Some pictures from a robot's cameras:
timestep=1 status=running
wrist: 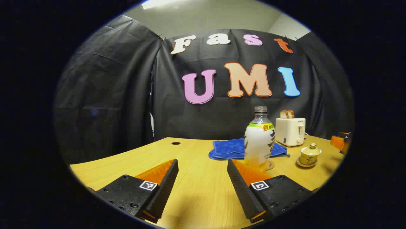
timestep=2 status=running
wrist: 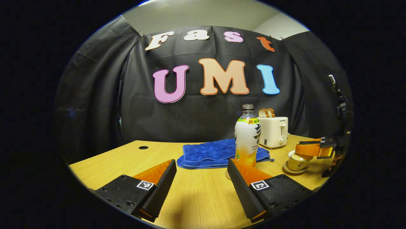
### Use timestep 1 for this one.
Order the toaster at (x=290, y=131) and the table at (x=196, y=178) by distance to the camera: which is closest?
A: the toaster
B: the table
B

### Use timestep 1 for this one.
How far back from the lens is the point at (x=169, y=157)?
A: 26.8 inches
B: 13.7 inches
B

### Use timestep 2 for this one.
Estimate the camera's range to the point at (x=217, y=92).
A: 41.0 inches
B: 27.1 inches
B

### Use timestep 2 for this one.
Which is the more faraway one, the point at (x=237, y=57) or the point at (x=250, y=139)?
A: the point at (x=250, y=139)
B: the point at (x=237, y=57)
B

